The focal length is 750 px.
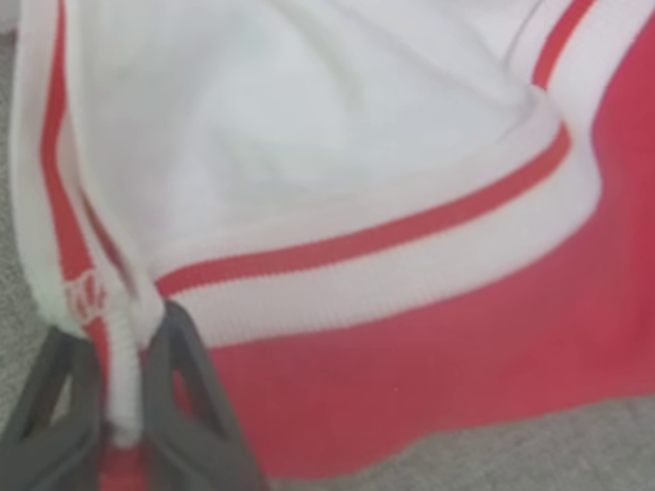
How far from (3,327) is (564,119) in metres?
0.112

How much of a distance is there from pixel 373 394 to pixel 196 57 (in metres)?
0.066

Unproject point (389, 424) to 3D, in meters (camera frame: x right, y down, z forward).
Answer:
(0.011, 0.033, 0.139)

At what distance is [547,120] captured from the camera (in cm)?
14.5

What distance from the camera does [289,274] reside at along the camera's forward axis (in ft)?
0.402

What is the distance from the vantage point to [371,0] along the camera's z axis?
138mm

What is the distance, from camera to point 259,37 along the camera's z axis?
128 millimetres

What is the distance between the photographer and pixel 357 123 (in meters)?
0.131

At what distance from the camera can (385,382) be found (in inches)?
5.32

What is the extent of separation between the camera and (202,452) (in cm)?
7.6

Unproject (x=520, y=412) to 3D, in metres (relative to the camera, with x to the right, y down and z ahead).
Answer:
(0.036, 0.032, 0.152)

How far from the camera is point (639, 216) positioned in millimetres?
159

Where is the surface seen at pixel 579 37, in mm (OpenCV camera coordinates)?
(48, -41, 160)

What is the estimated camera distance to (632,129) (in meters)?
0.162

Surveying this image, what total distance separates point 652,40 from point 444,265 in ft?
0.234
